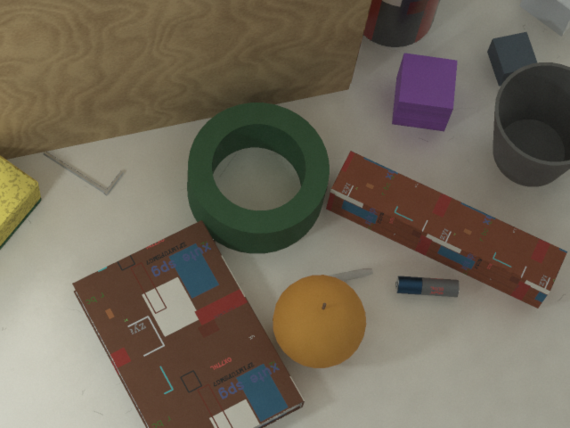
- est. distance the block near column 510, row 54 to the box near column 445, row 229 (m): 0.18
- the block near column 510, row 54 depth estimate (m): 1.37
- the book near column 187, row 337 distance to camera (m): 1.27
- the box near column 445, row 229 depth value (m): 1.29
